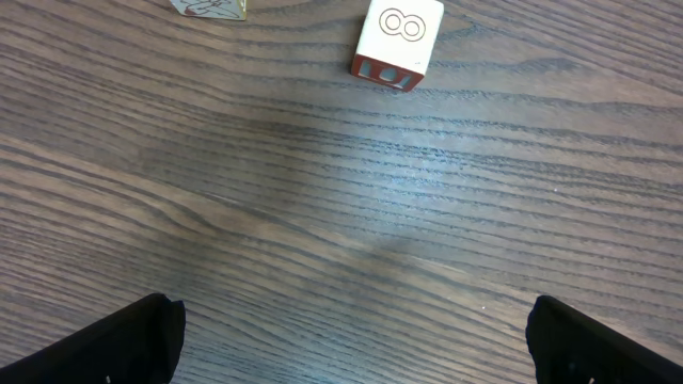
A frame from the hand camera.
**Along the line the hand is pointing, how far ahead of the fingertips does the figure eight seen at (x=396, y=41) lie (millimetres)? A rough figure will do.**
To be level with the figure eight seen at (x=396, y=41), the gripper must still advance 85 millimetres.

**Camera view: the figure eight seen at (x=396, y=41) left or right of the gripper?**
The figure eight seen at (x=396, y=41) lies to the gripper's right.

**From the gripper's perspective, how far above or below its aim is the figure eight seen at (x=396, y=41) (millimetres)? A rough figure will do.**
To line the gripper up with the figure eight seen at (x=396, y=41) in its own frame, it must move 66 millimetres up.

